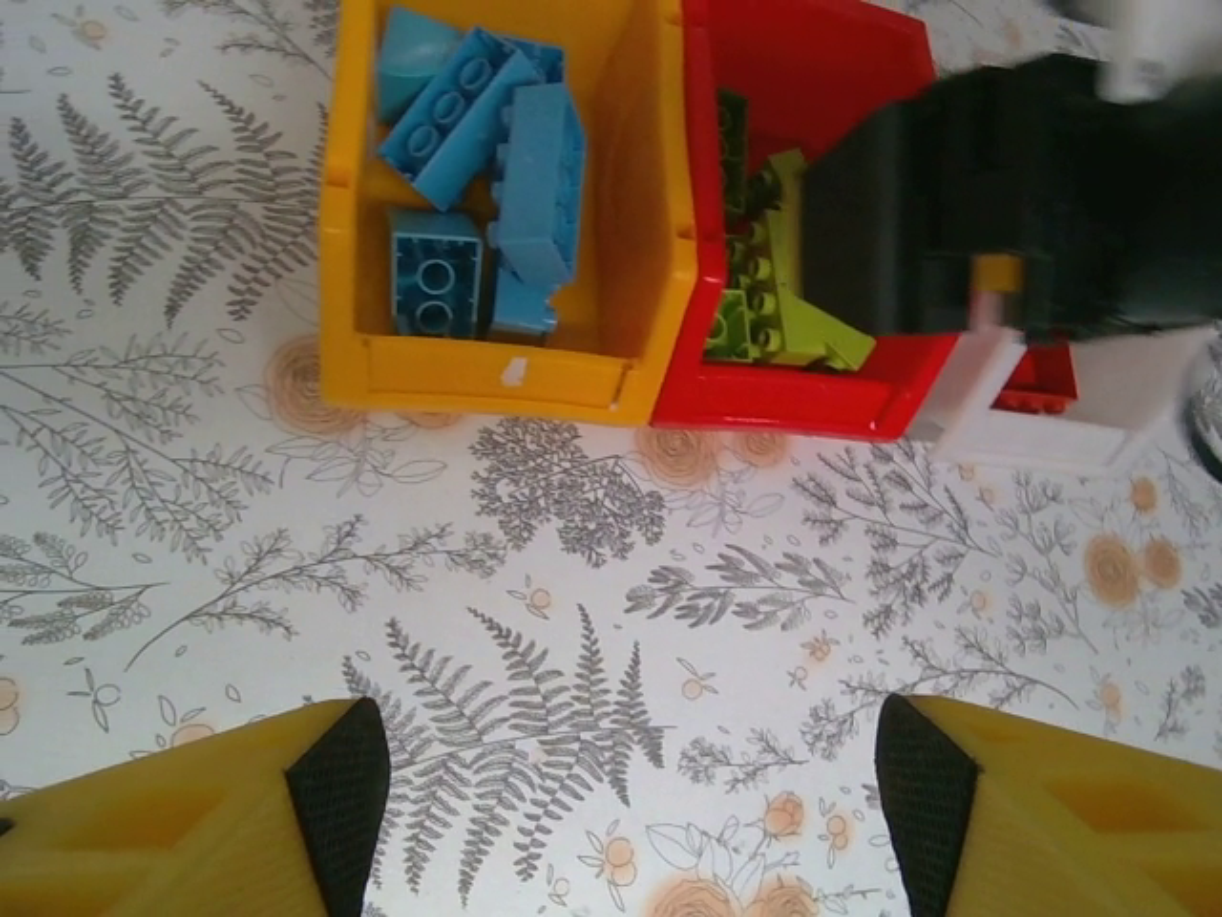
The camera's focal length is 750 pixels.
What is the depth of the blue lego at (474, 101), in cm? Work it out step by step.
True span: about 6.2 cm
Edges: (411, 180), (516, 51)
Span in pixels = sqrt((516 - 411)^2 + (180 - 51)^2) = 166 px
Distance from the camera = focal length * true span / span in pixels = 750 * 6.2 / 166 = 28.0 cm
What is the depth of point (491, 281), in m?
0.286
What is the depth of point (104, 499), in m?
0.248
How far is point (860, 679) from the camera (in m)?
0.332
